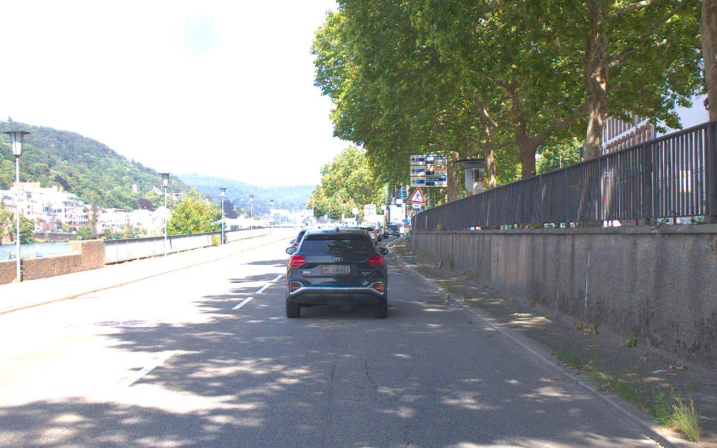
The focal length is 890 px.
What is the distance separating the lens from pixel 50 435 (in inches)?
257

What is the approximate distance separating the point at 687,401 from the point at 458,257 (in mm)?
21256

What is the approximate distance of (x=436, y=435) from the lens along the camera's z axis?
21.7 feet

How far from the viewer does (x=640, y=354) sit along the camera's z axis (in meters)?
10.1

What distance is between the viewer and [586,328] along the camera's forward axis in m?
12.9

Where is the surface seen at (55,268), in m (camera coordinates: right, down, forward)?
(-9.97, 1.38, 29.20)

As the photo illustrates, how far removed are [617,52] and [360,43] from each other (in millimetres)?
9506

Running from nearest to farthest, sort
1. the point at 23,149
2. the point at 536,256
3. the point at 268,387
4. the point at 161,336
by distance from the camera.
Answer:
the point at 268,387 → the point at 161,336 → the point at 536,256 → the point at 23,149

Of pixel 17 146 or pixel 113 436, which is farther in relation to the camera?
pixel 17 146

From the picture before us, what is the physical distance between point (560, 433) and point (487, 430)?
56 centimetres

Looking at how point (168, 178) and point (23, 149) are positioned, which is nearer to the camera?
point (23, 149)

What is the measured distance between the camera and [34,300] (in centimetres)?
2000

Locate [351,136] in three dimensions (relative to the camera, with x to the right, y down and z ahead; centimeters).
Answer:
(-38, -423, 4518)

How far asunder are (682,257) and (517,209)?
1018cm

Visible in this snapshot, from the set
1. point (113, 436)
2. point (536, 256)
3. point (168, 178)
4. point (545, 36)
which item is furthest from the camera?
point (168, 178)

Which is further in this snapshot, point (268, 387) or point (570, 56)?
point (570, 56)

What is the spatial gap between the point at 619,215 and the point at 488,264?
34.4 feet

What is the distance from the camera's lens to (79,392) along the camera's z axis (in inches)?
326

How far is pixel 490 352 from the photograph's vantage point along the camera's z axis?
11.1 m

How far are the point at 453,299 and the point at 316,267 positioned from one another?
222 inches

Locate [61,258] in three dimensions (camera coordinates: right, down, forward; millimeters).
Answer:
(-9981, 1105, 29867)

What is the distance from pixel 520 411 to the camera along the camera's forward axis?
7589 mm

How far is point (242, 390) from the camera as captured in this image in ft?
28.0
